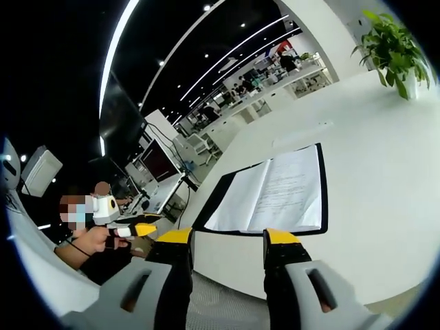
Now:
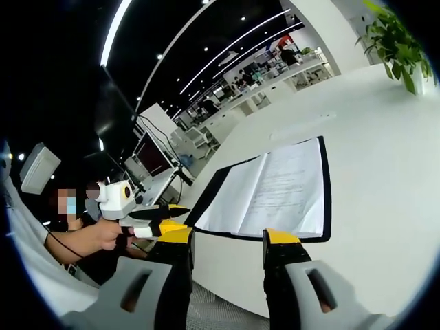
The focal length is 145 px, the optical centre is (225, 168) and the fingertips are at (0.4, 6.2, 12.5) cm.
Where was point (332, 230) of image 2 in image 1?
[329, 224]
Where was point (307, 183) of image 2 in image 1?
[307, 184]
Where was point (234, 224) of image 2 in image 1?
[242, 223]
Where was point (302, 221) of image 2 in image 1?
[303, 216]
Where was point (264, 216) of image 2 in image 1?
[270, 214]
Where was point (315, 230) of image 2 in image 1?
[315, 223]
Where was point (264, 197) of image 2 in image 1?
[269, 198]
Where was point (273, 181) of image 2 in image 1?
[276, 184]
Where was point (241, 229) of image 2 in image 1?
[250, 227]
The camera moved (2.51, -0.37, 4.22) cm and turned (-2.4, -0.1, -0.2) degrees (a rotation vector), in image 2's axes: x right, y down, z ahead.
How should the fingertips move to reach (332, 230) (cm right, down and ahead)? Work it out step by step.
Match in image 1: (329, 224)
Lens distortion: too large to triangulate
Estimated depth ~ 17.6 cm
Right of the camera ~ 17.6 cm
Down from the camera ~ 10.3 cm
Offset = (right, down, depth) - fingertips = (17.6, 10.3, 17.6) - (0.4, 6.2, 12.5) = (17.2, 4.1, 5.1) cm
Between the fingers? no
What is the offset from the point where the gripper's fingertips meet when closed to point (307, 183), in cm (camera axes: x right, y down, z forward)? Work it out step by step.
Match in image 1: (307, 184)
Lens distortion: too large to triangulate
Estimated depth ~ 28.1 cm
Right of the camera ~ 17.9 cm
Down from the camera ~ 3.3 cm
Offset = (right, down, depth) - fingertips = (17.9, 3.3, 28.1) - (0.4, 6.2, 12.5) = (17.5, -2.9, 15.6) cm
Between the fingers? no
